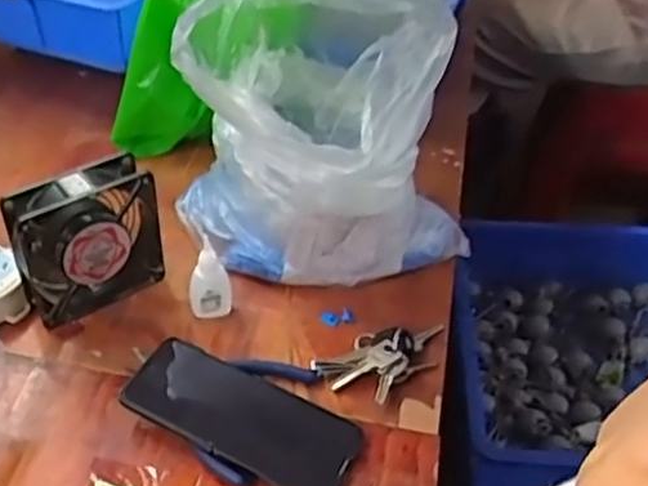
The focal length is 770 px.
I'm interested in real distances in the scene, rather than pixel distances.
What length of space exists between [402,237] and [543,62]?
0.99m

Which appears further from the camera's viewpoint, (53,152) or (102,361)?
(53,152)

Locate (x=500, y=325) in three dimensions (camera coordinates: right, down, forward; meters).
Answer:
(0.251, 0.121, 1.149)

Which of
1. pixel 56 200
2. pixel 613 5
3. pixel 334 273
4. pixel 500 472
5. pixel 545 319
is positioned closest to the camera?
pixel 56 200

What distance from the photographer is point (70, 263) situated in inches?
24.50

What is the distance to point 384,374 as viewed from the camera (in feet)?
2.00

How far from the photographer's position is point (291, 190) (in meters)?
0.63

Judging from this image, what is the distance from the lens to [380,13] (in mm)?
716

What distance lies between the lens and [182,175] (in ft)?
2.79

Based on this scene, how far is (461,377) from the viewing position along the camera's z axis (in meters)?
1.04

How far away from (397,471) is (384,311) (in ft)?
0.55

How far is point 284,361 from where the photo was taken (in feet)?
2.04

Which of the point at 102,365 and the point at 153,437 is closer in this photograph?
the point at 153,437

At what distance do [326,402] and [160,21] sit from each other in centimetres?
41.7

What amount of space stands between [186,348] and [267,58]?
27.5 cm

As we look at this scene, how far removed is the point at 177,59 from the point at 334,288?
0.792 ft

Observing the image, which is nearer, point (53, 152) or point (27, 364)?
point (27, 364)

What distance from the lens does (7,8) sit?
876 mm

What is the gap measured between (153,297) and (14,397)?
6.07 inches

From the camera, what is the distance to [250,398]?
575 mm

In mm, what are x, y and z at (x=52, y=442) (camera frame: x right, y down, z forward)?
(-206, 152, 553)

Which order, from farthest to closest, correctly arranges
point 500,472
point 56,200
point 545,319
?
point 545,319, point 500,472, point 56,200

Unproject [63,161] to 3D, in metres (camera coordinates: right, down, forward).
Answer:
(-0.300, -0.094, 0.863)
